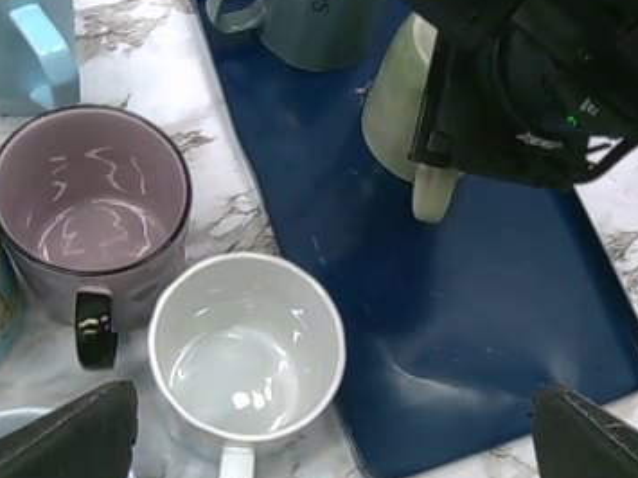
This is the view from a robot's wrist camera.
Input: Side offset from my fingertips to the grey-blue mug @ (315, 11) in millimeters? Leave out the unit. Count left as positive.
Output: 22
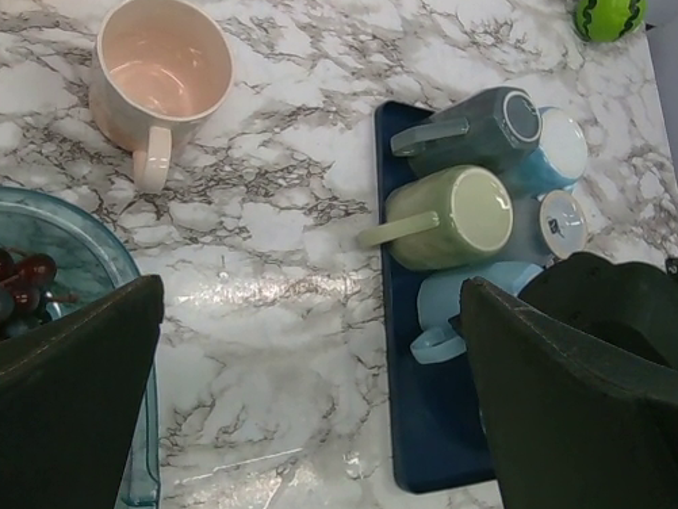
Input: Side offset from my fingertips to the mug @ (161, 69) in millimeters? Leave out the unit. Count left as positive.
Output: 128
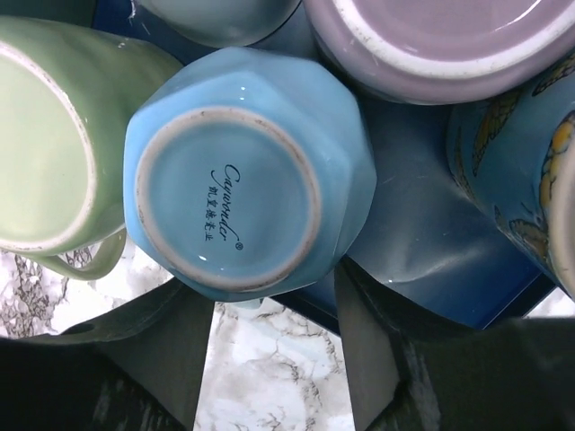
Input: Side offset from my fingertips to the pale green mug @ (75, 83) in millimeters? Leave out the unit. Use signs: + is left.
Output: 59
